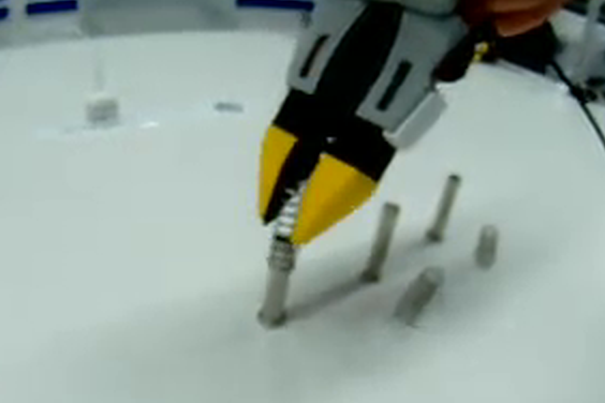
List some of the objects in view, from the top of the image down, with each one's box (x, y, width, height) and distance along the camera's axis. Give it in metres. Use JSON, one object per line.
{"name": "white power adapter", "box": [86, 90, 34, 36], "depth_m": 0.451}
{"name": "gray metal cylinder", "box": [363, 202, 36, 81], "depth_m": 0.282}
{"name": "gray metal cylinder", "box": [474, 225, 24, 45], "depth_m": 0.343}
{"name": "gray metal cylinder", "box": [257, 236, 39, 92], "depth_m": 0.258}
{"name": "gray metal cylinder", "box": [395, 266, 49, 60], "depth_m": 0.286}

